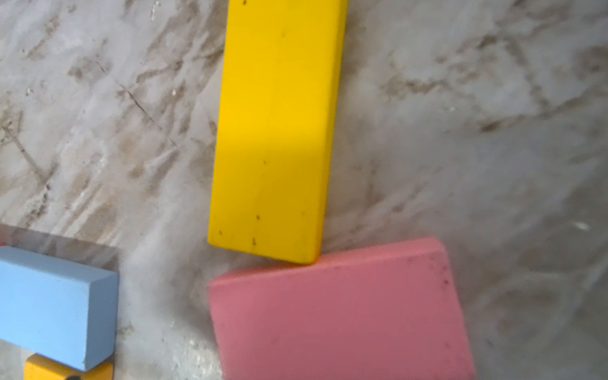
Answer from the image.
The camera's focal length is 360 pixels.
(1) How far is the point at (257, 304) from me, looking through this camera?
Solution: Roughly 9.4 centimeters.
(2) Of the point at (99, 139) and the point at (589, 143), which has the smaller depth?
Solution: The point at (589, 143).
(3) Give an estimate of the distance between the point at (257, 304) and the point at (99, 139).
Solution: Roughly 8.1 centimeters.
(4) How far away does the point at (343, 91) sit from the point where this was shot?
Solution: Roughly 10.3 centimeters.
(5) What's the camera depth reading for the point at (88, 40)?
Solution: Roughly 11.9 centimeters.
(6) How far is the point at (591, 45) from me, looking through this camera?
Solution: Roughly 9.4 centimeters.
